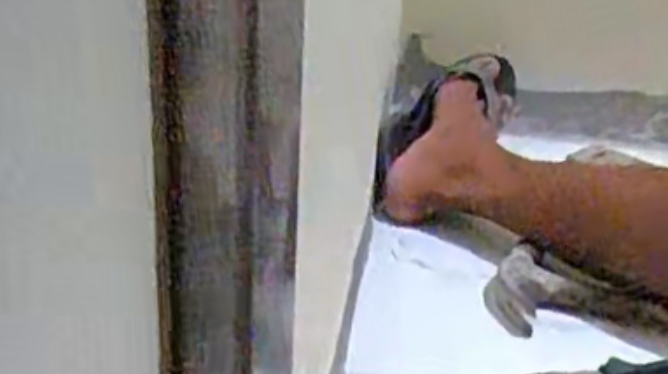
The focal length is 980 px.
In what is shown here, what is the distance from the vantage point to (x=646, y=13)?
1161mm

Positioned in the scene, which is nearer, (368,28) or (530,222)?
(530,222)

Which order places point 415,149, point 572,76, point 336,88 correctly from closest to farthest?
point 415,149, point 336,88, point 572,76

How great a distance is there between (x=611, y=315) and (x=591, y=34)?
490 millimetres

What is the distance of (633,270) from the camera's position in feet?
2.546

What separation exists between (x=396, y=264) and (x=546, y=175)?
15.1cm

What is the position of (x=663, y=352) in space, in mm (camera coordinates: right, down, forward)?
(249, 125, 731)

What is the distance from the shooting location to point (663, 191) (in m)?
0.774

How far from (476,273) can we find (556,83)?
0.432 metres

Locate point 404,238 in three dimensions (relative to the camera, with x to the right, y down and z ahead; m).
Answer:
(0.064, 0.046, 0.879)

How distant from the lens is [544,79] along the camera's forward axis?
1173 millimetres

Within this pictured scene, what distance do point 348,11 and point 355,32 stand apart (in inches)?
1.36

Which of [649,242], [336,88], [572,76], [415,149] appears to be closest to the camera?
[649,242]

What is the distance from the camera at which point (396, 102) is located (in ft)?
3.705

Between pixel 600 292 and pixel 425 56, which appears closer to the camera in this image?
pixel 600 292

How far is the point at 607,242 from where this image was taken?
31.11 inches

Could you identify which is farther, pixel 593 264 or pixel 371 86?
pixel 371 86

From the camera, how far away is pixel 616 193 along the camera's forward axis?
0.796 metres

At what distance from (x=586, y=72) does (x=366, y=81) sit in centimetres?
29.7

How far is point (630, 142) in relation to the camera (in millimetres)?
1088

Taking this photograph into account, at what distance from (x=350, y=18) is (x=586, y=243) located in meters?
0.353

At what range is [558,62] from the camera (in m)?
1.165

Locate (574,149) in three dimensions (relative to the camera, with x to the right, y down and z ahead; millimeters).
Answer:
(278, -43, 1121)
